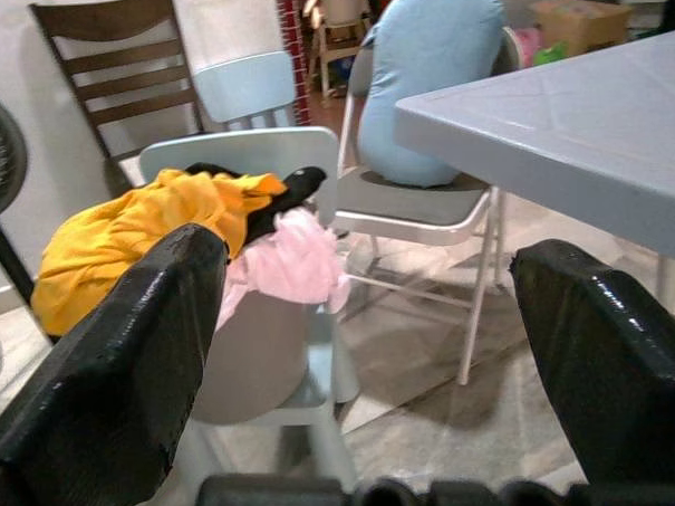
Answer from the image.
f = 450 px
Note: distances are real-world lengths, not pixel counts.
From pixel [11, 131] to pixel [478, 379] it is 41.8 inches.
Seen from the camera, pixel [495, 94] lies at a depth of 19.4 inches.
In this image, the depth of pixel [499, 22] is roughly 37.3 inches.
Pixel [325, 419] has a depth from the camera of 29.9 inches.
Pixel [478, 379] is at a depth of 42.8 inches.
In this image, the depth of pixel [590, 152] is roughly 13.7 inches.
